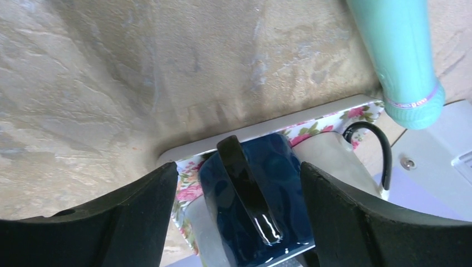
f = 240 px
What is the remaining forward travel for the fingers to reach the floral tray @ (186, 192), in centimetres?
Roughly 3.9 cm.

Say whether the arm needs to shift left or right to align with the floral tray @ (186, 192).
Left.

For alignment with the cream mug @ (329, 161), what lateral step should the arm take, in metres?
It's 0.085 m to the right.

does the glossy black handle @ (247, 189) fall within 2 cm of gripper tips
Yes.

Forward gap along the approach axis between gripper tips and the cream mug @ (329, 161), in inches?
2.2 in in the pointing direction.

